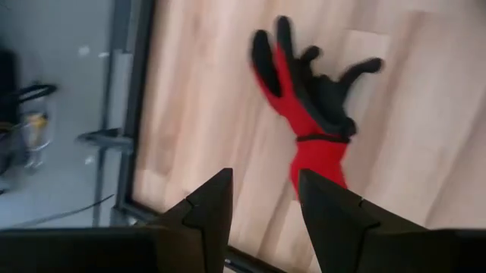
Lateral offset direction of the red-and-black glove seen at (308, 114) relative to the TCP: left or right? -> Right.
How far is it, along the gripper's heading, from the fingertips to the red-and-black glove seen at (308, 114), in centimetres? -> 12.5 cm.
